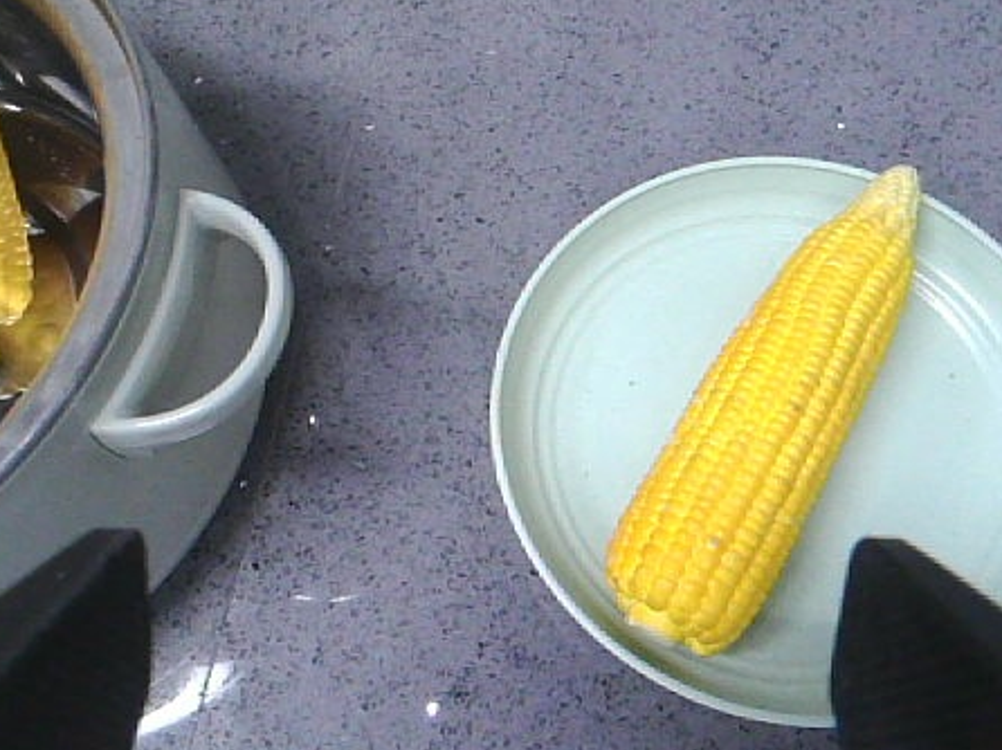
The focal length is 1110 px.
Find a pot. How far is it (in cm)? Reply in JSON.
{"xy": [126, 438], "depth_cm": 28.3}
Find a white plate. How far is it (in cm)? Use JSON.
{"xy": [969, 461], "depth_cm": 38.3}
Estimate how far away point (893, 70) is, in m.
0.462
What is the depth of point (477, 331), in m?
0.426
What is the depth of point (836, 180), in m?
0.411
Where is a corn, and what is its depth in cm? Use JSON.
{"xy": [711, 528], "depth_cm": 33.6}
